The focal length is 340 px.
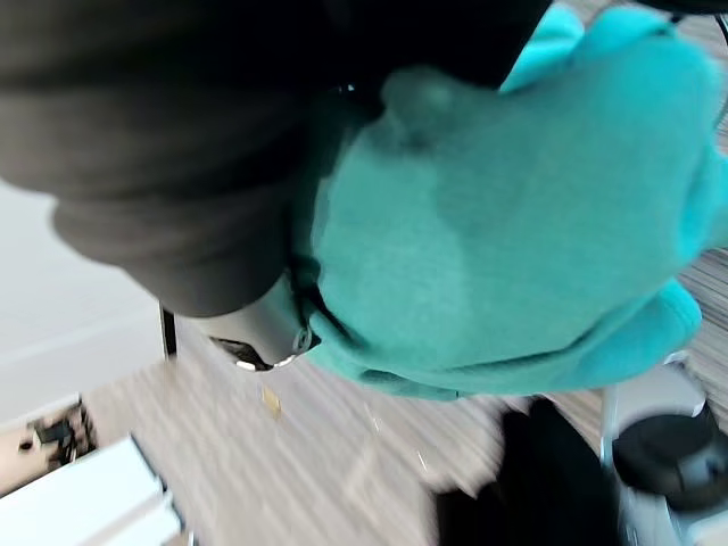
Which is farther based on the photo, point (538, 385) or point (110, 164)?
point (538, 385)

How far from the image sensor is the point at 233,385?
1731mm

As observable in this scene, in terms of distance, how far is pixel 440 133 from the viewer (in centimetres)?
8.2

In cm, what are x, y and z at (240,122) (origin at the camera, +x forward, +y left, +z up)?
(6.6, 2.2, 3.2)

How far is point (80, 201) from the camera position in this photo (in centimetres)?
7.2

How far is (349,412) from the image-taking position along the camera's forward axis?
3.966ft

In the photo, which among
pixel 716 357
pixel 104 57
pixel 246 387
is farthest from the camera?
pixel 246 387

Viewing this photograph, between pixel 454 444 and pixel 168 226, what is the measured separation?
3.384ft

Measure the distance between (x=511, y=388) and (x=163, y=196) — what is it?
0.096 metres

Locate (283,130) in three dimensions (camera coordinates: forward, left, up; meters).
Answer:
(0.073, 0.015, 0.033)

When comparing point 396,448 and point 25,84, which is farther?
point 396,448

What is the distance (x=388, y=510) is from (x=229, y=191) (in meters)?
1.247

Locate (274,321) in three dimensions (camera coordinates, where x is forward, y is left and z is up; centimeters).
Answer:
(9.9, 2.3, -1.0)

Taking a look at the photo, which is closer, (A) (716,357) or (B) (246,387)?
(A) (716,357)

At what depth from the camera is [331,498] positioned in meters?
1.244

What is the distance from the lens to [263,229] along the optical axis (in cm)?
8.9

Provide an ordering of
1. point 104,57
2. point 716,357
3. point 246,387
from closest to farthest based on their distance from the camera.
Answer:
point 104,57, point 716,357, point 246,387

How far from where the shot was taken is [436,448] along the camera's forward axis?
0.987 meters

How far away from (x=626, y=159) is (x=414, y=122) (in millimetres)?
68

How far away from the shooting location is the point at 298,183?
8.6 cm

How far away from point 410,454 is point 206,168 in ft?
3.692

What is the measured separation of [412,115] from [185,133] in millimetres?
51

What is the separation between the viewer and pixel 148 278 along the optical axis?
0.312ft
